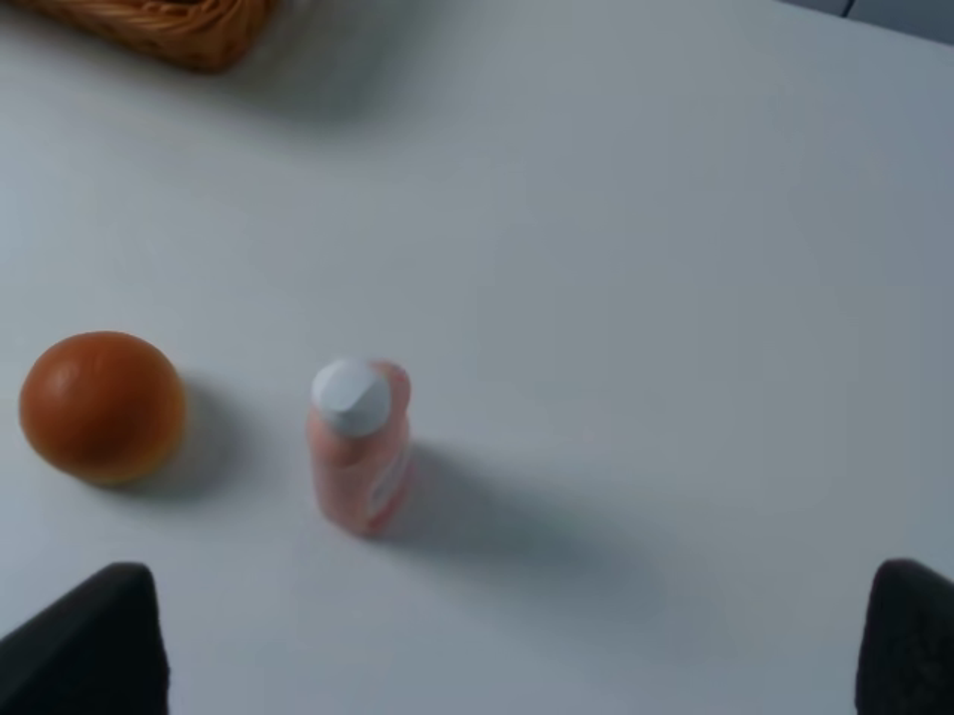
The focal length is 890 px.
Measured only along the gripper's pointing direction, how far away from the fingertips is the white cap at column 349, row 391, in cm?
17.8 cm
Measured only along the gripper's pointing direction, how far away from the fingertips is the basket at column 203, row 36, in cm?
39.3 cm
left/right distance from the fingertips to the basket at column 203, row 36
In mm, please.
Left 141 mm
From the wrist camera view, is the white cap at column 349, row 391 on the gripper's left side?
Yep
